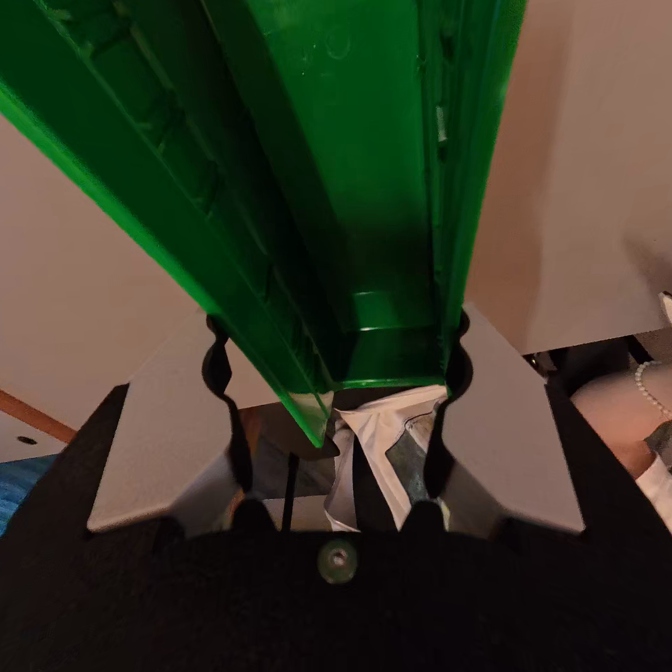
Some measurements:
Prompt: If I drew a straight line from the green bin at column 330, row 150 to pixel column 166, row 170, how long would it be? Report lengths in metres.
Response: 0.081 m

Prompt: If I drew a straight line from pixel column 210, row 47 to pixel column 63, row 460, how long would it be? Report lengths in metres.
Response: 0.144 m

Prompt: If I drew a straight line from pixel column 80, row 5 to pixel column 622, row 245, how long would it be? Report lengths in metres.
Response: 0.414 m

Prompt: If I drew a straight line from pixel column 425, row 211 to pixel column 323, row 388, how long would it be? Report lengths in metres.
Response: 0.121 m

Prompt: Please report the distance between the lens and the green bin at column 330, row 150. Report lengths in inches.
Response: 6.0 in

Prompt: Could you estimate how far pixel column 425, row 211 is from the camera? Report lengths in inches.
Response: 6.7 in

